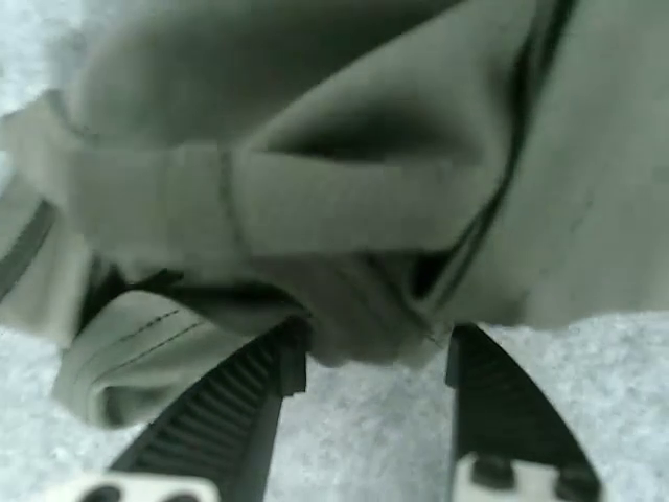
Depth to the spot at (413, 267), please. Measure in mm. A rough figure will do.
around 124mm

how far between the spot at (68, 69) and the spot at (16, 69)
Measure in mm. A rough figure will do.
around 16mm

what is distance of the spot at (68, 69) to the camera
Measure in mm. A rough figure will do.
around 125mm

